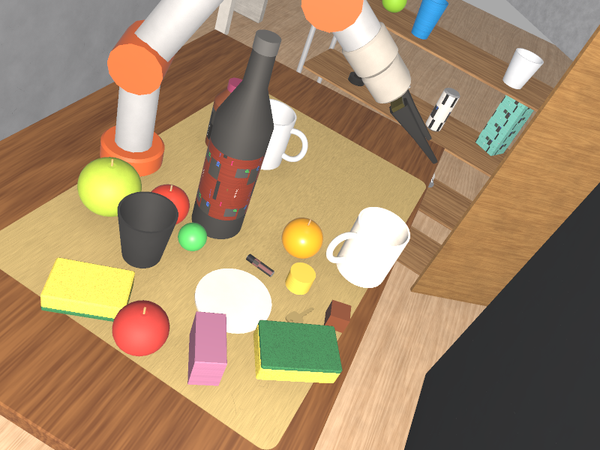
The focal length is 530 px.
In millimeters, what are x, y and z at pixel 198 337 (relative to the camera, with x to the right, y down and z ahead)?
(-113, 125, 589)

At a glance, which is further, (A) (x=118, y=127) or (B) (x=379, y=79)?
(A) (x=118, y=127)

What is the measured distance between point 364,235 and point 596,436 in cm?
38.5

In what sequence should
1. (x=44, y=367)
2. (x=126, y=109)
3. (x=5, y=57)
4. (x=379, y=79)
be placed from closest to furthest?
(x=44, y=367), (x=379, y=79), (x=126, y=109), (x=5, y=57)

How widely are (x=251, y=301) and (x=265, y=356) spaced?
0.103 m

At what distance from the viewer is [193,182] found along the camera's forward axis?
0.841 meters

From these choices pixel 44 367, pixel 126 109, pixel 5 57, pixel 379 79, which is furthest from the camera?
pixel 5 57

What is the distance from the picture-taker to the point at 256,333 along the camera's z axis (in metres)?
0.658

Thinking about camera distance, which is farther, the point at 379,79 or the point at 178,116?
the point at 178,116

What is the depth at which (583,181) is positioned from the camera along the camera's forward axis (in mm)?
1507

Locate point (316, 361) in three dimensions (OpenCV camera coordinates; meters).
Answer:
(0.019, 0.165, 0.636)

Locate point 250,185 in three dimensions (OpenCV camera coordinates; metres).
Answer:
(-0.067, -0.054, 0.718)

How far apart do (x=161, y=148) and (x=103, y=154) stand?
3.39 inches

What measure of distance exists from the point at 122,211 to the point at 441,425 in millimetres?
929

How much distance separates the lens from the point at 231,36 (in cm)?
279.0

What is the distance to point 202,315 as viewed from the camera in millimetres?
611

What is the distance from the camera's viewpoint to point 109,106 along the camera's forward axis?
913mm

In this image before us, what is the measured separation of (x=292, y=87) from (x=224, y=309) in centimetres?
63.2

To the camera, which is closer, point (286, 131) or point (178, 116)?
point (286, 131)

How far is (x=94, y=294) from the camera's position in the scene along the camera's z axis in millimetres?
612

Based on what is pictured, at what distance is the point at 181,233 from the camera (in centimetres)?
71.7

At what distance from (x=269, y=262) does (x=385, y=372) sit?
3.074ft

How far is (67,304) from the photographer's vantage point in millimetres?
601
